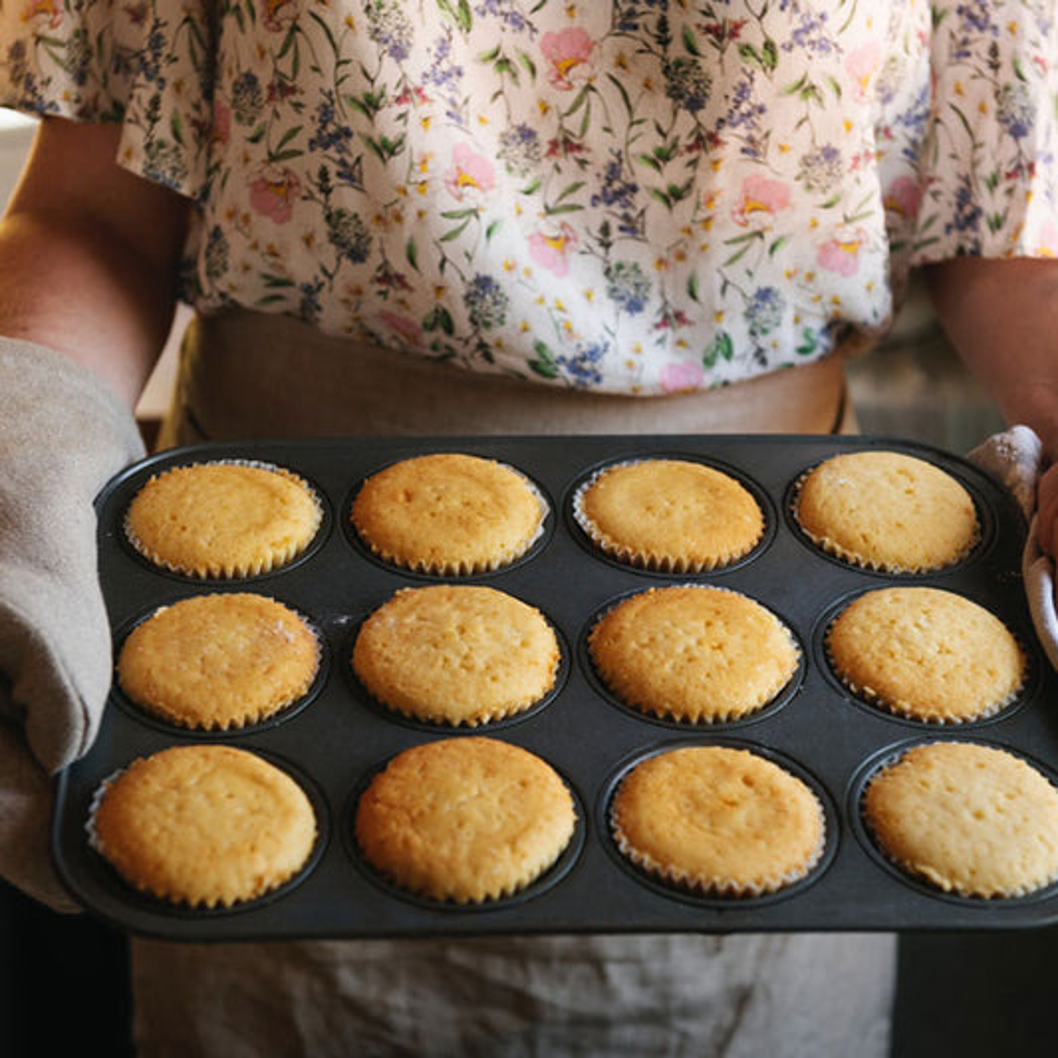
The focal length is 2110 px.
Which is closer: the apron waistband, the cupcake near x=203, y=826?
cupcake
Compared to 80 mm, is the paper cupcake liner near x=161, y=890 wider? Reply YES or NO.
NO
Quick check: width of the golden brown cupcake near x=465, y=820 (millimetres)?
69
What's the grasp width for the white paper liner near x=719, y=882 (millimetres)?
58
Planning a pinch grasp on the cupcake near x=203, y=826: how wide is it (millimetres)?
69
